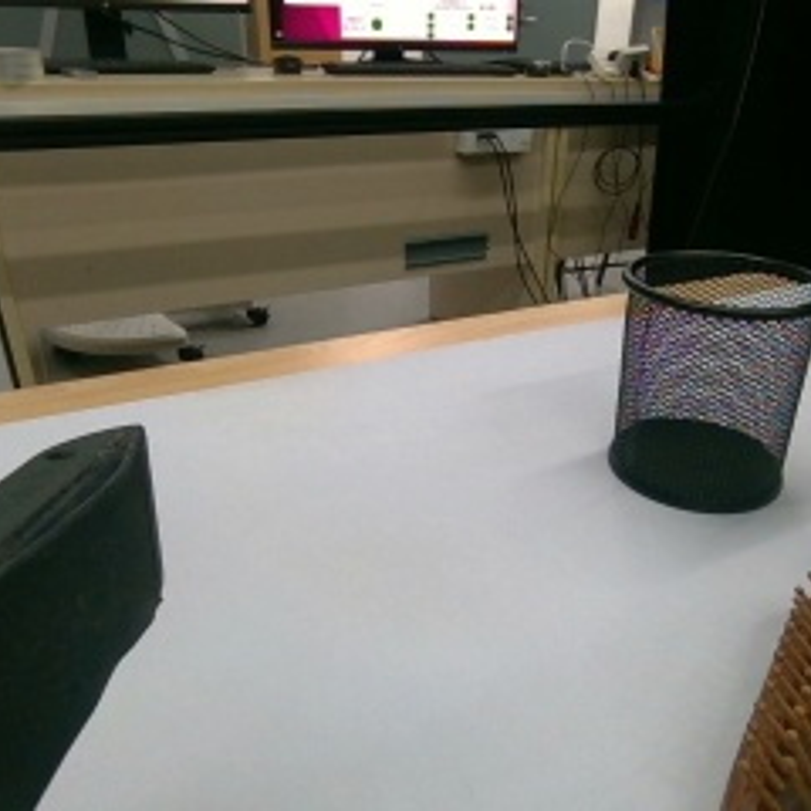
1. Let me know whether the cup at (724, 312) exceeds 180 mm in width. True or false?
false
